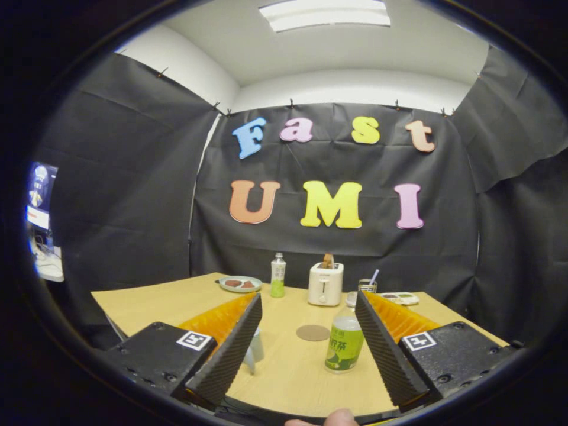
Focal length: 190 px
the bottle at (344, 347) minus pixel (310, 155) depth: -36 inches.
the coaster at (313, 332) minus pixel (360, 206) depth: -22 inches.
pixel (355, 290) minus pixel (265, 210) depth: -10 inches.
